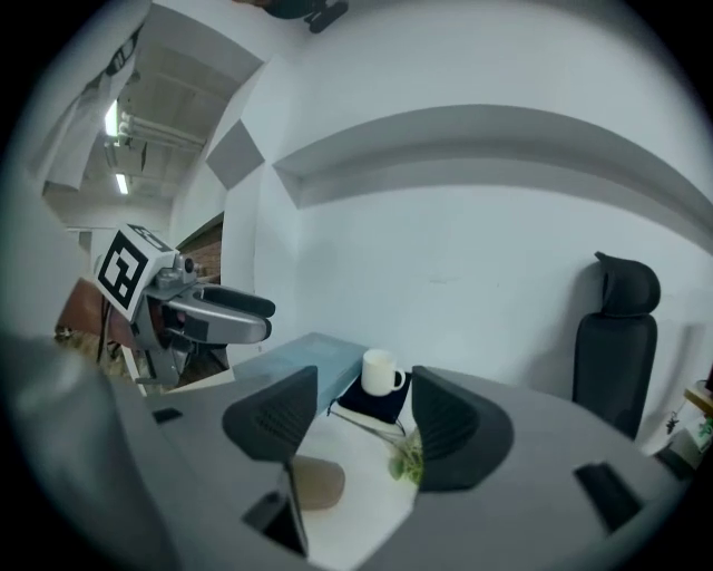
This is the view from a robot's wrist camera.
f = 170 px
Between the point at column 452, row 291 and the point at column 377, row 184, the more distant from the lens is the point at column 377, row 184.
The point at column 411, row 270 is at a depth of 50.7 centimeters.
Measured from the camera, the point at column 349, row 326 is 61.0 centimeters away.
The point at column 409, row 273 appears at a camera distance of 51.0 centimeters.
